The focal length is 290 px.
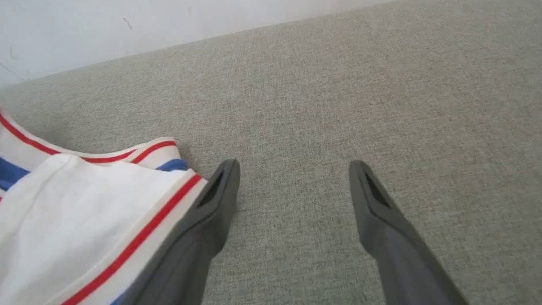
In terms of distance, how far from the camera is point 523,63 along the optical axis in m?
0.207

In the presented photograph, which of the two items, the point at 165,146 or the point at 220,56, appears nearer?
the point at 165,146

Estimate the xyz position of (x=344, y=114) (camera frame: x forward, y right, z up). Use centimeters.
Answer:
(20.4, 5.3, 2.8)

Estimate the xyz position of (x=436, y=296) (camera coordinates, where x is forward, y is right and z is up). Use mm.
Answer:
(61, 36, -31)

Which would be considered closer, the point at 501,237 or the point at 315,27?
the point at 501,237

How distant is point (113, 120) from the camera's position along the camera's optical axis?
0.260m

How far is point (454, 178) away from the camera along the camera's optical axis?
0.156m

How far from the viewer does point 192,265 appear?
0.074 metres

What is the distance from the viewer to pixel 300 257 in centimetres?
15.0

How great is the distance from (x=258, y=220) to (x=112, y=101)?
20.6cm

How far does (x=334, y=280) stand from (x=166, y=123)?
0.571 ft

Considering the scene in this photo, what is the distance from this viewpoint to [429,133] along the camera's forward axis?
0.179 metres

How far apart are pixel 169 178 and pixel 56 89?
26.4 cm

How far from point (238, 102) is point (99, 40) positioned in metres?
0.392

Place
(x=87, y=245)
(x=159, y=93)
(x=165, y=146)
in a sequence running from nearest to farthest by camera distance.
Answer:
1. (x=87, y=245)
2. (x=165, y=146)
3. (x=159, y=93)

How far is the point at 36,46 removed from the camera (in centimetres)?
49.9

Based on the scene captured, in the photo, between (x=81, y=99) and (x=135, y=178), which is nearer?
(x=135, y=178)

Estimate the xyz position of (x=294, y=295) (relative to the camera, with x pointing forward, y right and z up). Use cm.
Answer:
(14.1, 1.1, -6.8)

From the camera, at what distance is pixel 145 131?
239mm

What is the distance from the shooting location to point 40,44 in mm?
496

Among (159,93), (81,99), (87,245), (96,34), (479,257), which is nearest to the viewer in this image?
(479,257)

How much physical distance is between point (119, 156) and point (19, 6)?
1.425 ft

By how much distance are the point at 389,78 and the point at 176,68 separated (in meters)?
0.213
